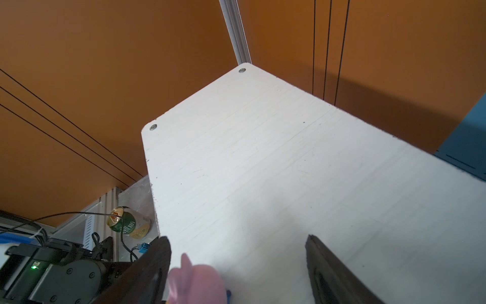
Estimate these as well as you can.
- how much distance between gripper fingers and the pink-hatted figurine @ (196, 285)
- 27 millimeters
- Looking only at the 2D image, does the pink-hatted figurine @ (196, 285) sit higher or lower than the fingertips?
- lower
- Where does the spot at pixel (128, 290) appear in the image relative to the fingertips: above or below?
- below
